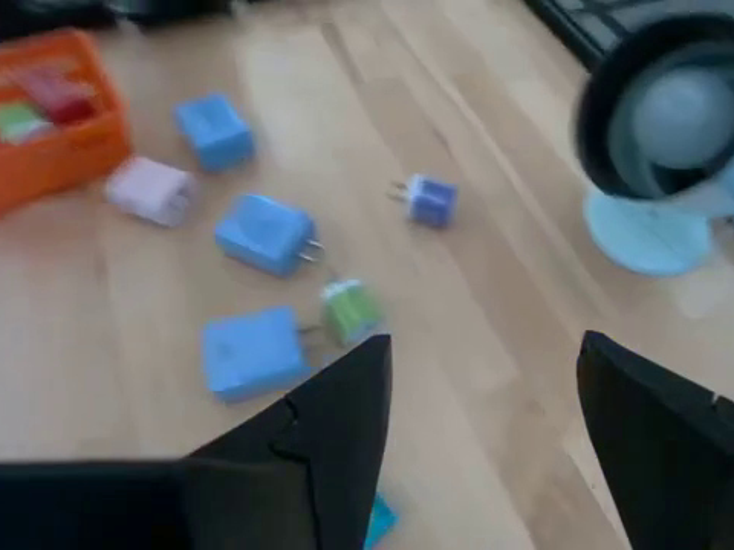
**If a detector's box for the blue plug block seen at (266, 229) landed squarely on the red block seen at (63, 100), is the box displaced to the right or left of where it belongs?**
left

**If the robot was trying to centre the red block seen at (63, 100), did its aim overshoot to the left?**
no

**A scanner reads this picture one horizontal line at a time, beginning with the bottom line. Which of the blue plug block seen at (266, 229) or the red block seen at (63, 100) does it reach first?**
the blue plug block

